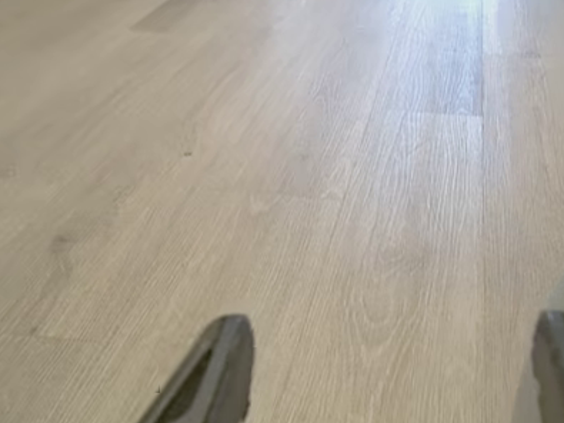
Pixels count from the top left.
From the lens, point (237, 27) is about 154.2 centimetres away.
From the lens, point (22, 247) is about 87.4 centimetres away.
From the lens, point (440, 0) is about 167.7 centimetres away.
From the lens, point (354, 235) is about 85.2 centimetres away.
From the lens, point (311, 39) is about 146.4 centimetres away.
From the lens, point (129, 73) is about 133.6 centimetres away.
